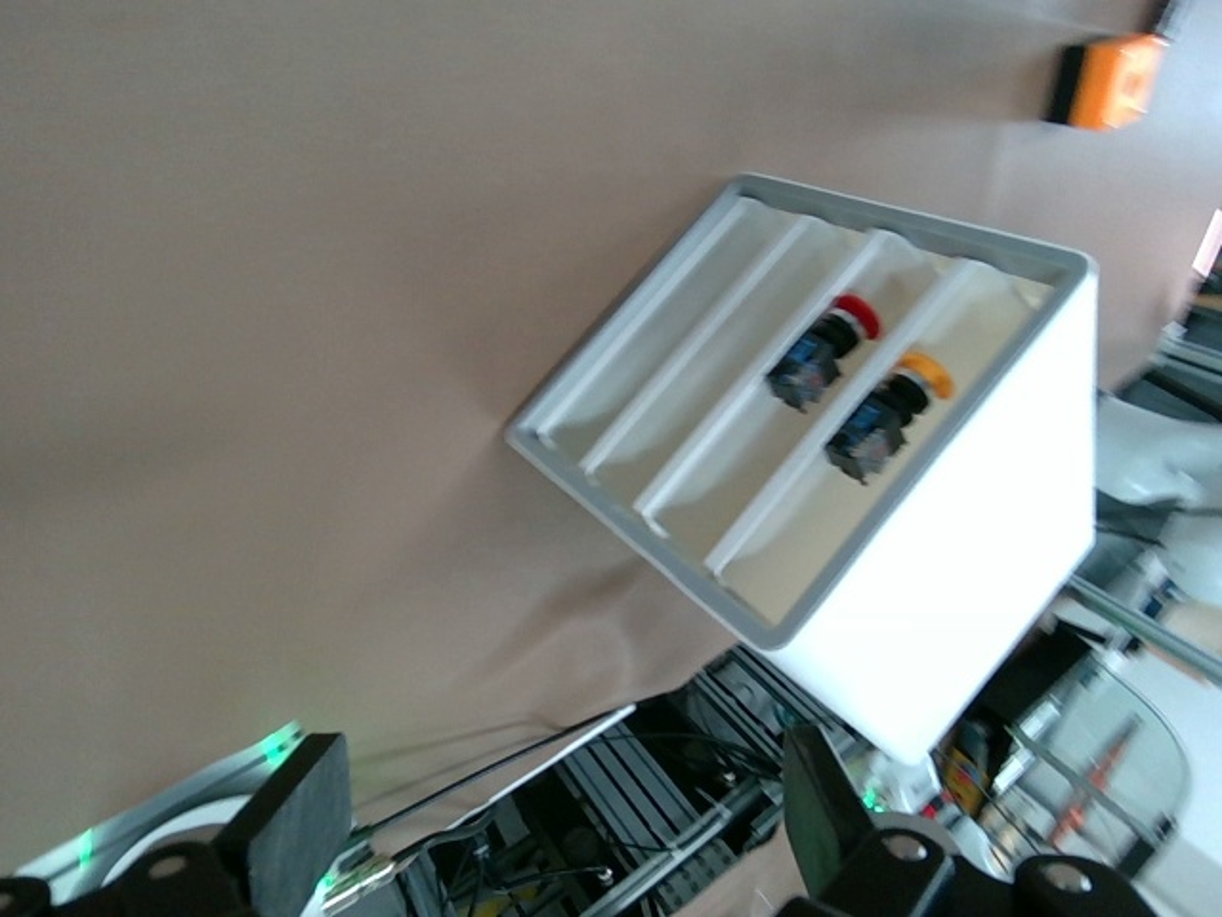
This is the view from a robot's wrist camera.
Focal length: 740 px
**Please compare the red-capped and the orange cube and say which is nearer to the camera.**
red-capped

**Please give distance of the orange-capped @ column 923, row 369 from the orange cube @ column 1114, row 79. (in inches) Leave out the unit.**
21.4

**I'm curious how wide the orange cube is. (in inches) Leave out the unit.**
3.9

